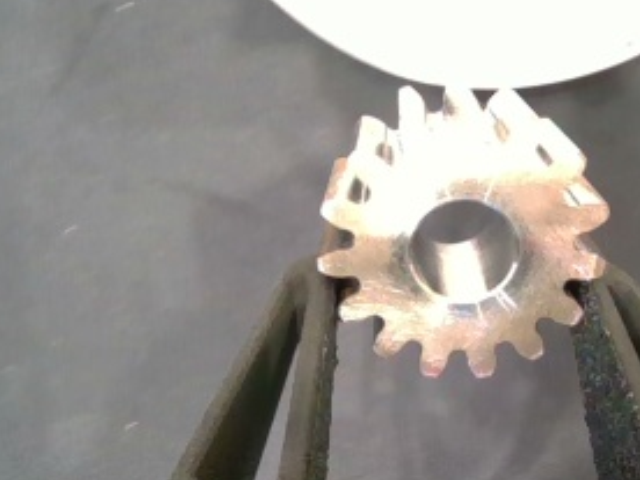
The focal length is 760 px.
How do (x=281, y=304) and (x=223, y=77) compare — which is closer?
(x=281, y=304)

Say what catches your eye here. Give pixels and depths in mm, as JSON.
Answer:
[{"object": "smaller gear", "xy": [462, 263], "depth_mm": 120}]

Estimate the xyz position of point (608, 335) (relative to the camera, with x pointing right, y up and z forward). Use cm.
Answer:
(3.8, -1.3, 9.6)

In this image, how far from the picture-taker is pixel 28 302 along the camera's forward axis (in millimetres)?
200

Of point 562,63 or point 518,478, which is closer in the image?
point 562,63

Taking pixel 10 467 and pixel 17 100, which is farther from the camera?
pixel 10 467

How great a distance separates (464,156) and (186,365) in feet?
0.412

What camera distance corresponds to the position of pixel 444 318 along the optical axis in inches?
4.43

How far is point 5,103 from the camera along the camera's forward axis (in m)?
0.184

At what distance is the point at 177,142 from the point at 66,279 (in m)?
0.047

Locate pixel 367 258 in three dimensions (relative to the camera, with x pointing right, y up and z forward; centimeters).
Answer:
(0.7, -0.3, 10.9)

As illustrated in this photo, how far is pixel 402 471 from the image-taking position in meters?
0.218

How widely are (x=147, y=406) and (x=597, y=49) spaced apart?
0.147 meters

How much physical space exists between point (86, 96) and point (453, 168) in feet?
0.361

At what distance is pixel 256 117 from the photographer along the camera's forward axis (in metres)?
0.183

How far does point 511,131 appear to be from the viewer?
0.340 feet

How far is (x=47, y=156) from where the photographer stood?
18.8 centimetres

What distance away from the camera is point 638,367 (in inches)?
3.56
